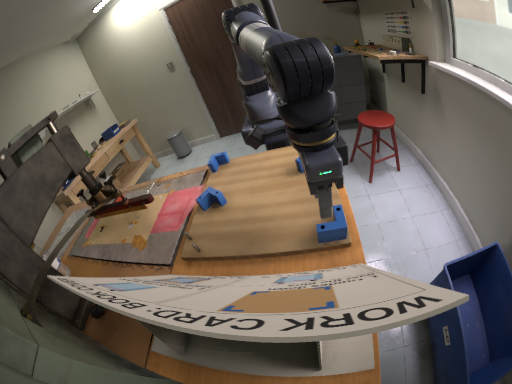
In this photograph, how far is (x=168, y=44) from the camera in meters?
1.897

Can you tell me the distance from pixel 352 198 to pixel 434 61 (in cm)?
117.2

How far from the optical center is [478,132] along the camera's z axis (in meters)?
0.589

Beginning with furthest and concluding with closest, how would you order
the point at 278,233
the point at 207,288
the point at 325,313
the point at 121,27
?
1. the point at 121,27
2. the point at 278,233
3. the point at 207,288
4. the point at 325,313

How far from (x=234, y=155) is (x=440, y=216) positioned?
210.2 cm

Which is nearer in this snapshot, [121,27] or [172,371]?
[172,371]

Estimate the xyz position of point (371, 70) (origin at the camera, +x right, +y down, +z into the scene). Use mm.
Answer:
(1359, -1430, 1836)

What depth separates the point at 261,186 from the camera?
0.550 meters

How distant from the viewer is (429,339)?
545mm

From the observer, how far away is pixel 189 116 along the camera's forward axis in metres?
2.610

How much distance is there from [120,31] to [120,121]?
1455 millimetres

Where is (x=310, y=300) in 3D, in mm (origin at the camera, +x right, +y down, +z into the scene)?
(42, 83, 137)

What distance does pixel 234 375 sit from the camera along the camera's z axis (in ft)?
0.799

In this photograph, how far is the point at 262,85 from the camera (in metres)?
0.717

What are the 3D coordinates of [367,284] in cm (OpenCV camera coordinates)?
(9.9, 8.2, 15.0)

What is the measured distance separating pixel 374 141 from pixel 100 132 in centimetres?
335.8

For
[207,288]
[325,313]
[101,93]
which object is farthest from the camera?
[101,93]

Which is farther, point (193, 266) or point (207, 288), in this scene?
point (193, 266)

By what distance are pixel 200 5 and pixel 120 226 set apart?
95.51 inches

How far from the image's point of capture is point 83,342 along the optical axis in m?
0.290

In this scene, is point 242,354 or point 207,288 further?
point 242,354

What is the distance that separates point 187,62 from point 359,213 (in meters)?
2.478

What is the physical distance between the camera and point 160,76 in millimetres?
2197
